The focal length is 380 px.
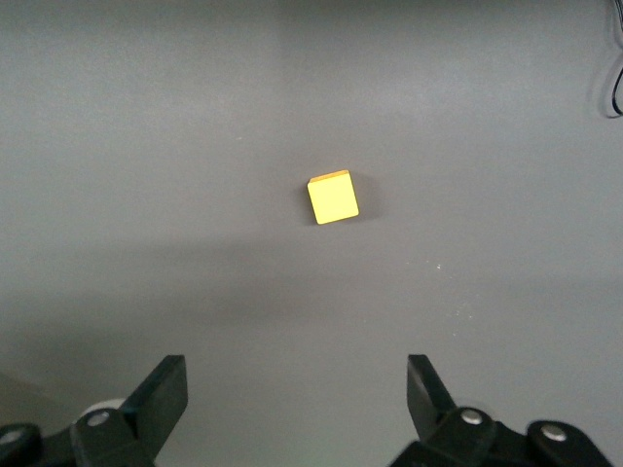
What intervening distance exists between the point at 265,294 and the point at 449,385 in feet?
0.98

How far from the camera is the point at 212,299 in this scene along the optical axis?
0.53m

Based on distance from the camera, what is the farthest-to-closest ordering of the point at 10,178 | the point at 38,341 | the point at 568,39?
1. the point at 38,341
2. the point at 10,178
3. the point at 568,39

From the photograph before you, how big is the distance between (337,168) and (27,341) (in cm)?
53.0

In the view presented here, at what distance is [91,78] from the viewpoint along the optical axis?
0.47m

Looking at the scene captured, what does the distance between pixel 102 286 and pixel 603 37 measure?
2.323 feet

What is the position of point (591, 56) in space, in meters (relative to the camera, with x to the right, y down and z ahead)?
(0.321, -0.207, 0.433)

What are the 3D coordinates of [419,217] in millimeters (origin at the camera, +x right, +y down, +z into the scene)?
(136, -23, 488)

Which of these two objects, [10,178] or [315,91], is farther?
[10,178]

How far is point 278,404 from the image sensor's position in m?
0.57

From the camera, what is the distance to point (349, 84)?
452mm

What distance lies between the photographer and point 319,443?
1.915 feet

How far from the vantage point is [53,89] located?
1.544 ft

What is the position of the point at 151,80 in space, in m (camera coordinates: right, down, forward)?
(-0.201, -0.191, 0.462)

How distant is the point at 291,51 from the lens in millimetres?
447

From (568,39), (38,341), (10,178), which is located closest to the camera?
(568,39)

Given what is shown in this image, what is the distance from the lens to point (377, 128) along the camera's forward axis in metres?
0.46

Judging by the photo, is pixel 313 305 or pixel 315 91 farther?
pixel 313 305

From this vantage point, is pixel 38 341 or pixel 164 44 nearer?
pixel 164 44

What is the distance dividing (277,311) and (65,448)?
0.43m

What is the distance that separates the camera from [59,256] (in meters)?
0.53

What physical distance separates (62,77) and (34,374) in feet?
1.46

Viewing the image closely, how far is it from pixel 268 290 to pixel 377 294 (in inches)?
5.92
